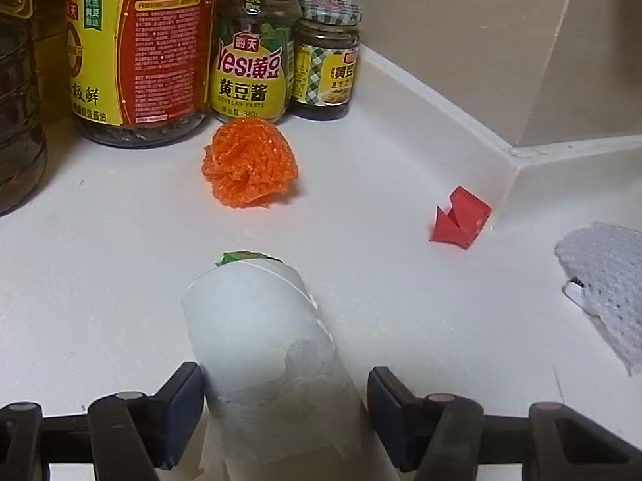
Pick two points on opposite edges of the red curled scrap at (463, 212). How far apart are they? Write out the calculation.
Actual size ≈ 3.8 cm
Endpoints: (443, 243), (476, 195)
Size in pixels = sqrt((476 - 443)^2 + (243 - 195)^2) = 58 px
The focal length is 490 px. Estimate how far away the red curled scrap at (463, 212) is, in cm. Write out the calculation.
Depth = focal length * actual size / size in pixels = 490 * 3.8 / 58 = 32.1 cm
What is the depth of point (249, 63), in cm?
35.1
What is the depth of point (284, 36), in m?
0.347
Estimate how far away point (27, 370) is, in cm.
20.5
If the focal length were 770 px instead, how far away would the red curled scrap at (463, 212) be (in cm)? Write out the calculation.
Depth = focal length * actual size / size in pixels = 770 * 3.8 / 58 = 50.4 cm
